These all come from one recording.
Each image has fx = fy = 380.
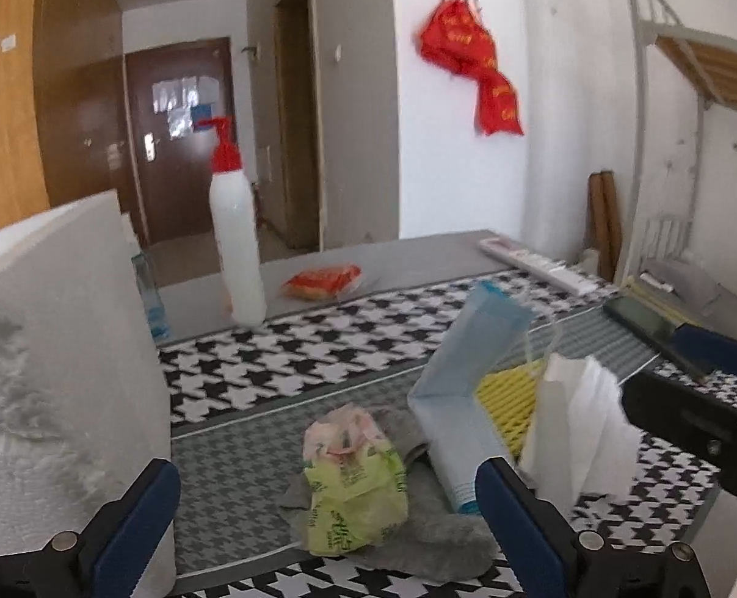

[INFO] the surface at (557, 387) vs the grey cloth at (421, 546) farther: The surface at (557, 387).
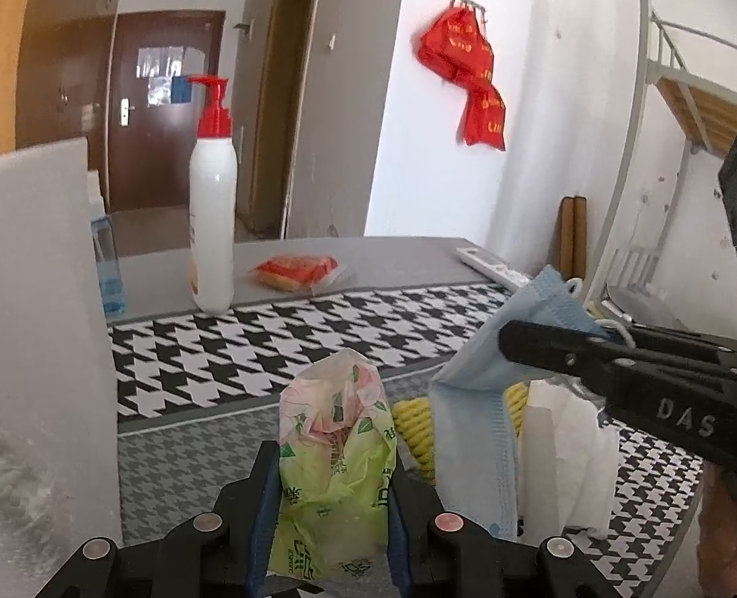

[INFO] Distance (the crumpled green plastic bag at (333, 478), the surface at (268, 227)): 2857 mm.
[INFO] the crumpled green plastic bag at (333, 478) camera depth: 98 mm.
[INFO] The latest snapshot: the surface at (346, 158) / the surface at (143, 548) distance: 1595 mm.
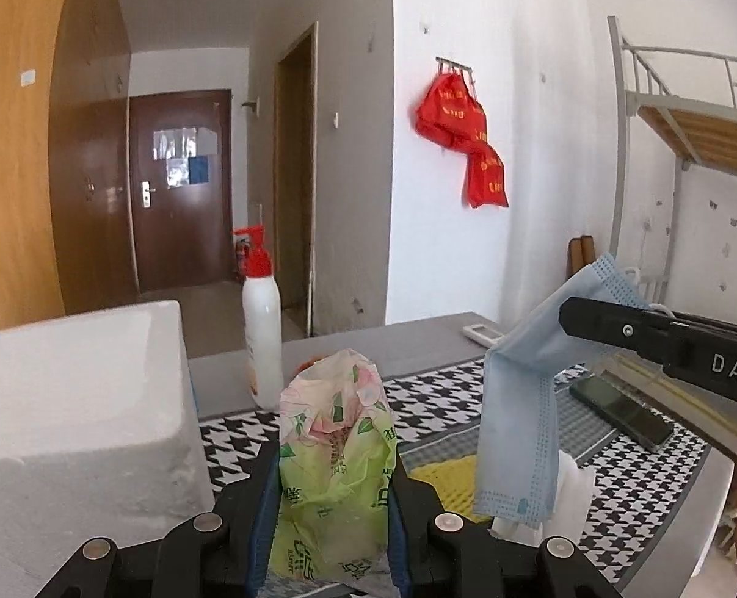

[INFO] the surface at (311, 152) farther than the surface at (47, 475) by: 1993 mm.
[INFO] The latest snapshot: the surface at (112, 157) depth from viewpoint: 2159 mm.
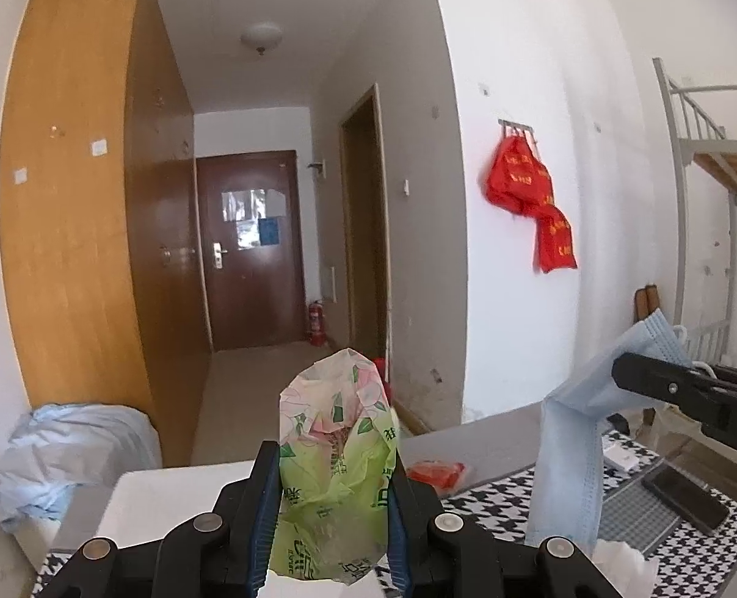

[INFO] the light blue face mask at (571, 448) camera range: 176 mm.
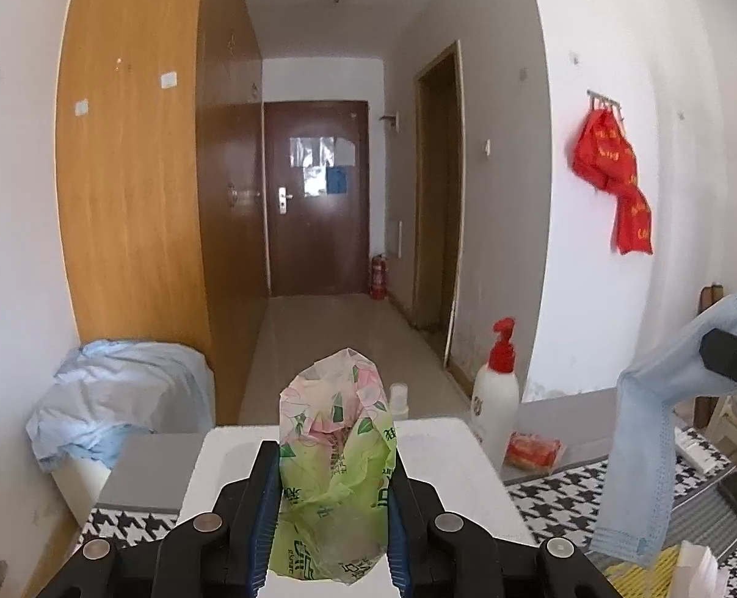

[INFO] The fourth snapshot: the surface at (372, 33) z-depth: 1955 mm.
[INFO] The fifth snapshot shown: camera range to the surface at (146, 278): 1192 mm.
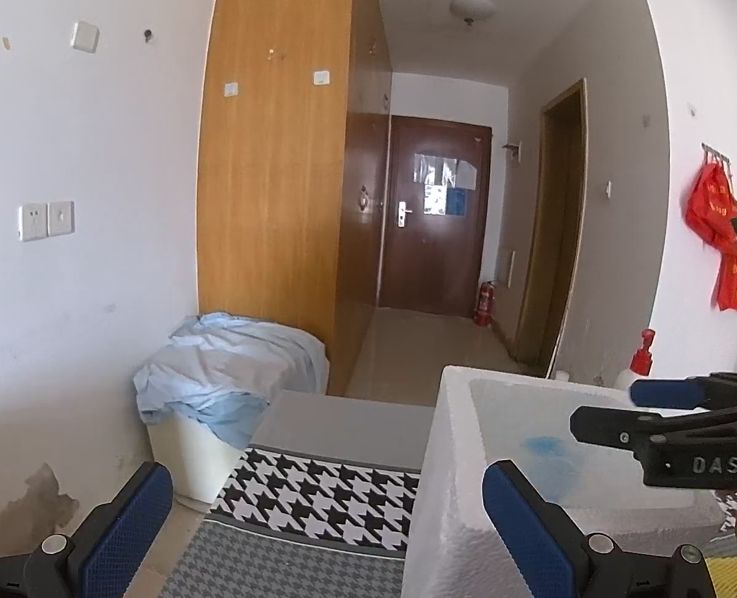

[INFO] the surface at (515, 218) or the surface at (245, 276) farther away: The surface at (515, 218).
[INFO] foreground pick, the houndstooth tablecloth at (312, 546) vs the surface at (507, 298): The houndstooth tablecloth at (312, 546).
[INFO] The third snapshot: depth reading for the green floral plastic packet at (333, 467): 100 mm.
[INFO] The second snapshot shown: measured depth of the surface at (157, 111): 2784 mm.
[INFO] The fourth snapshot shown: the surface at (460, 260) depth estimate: 1511 mm.
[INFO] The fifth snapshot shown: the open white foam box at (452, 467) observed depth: 214 mm.
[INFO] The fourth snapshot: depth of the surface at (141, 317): 1230 mm.
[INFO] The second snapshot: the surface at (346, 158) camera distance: 1515 mm.
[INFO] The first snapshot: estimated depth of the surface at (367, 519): 138 mm.
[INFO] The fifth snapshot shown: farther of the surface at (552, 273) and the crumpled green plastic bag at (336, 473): The surface at (552, 273).
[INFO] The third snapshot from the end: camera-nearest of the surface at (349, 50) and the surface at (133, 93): The surface at (133, 93).
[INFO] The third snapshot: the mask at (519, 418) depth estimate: 177 mm.
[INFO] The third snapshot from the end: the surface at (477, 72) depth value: 1368 mm.
